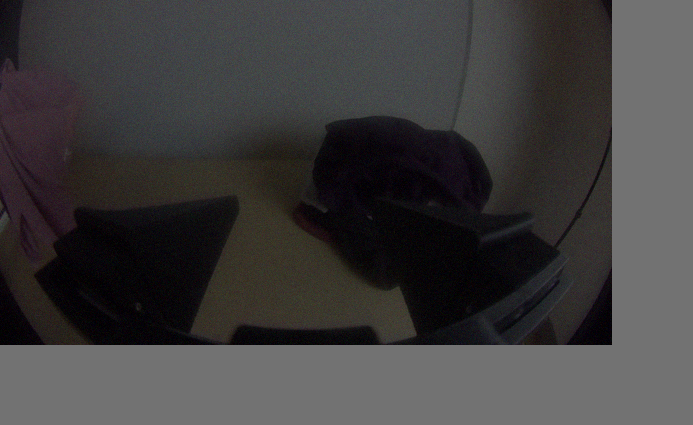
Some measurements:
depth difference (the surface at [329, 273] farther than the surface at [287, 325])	75 millimeters
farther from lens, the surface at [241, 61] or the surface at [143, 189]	the surface at [241, 61]
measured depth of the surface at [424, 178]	239 millimeters
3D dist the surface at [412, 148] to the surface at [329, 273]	206 millimeters
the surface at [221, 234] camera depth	86 millimeters
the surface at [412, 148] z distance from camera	251 millimeters
